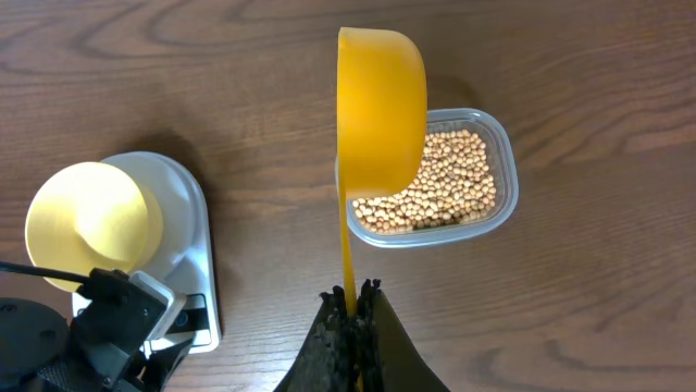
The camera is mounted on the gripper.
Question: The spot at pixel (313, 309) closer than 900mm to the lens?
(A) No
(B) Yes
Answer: B

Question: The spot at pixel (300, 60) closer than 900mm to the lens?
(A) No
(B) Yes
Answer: B

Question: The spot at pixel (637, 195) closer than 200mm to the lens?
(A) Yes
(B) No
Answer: B

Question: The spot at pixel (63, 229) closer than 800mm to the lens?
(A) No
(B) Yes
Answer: B

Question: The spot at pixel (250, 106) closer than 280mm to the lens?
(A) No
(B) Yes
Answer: A

